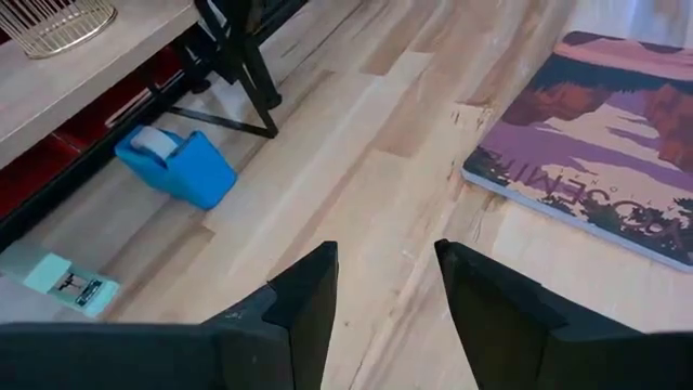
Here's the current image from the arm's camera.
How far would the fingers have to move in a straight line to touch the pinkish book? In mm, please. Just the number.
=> 245
